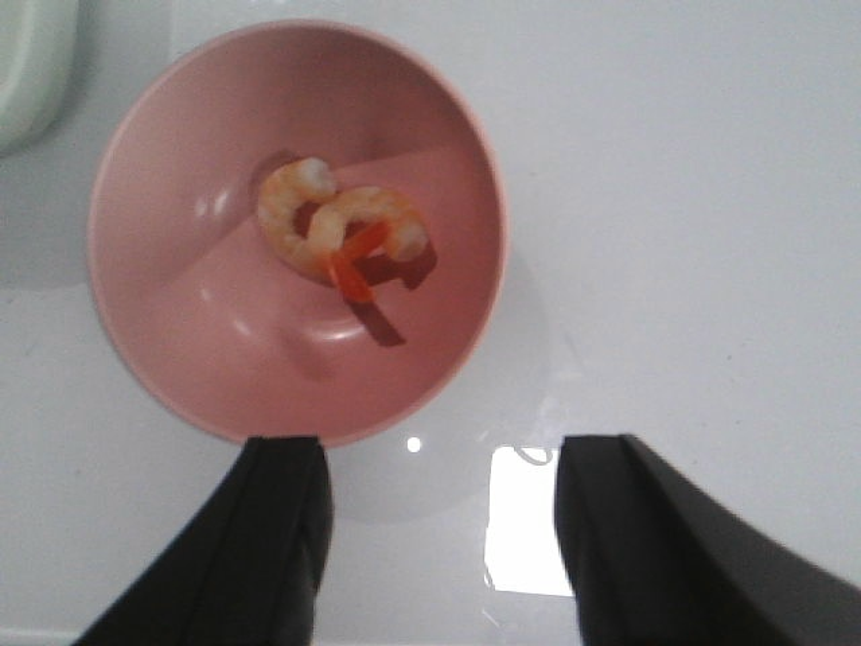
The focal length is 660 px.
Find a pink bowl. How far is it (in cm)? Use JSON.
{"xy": [249, 349], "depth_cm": 25.6}
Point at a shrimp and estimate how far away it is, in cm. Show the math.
Position in the image: (324, 256)
Endpoints: (264, 185), (401, 261)
Size in the image = √((401 − 264)² + (261 − 185)²) = 157 px
Actual size ≈ 6.0 cm
Distance from the camera = focal length × actual size / size in the image = 660 × 6.0 / 157 = 25.2 cm
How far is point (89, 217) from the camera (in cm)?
21.4
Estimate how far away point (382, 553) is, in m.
0.269
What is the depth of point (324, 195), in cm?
25.0
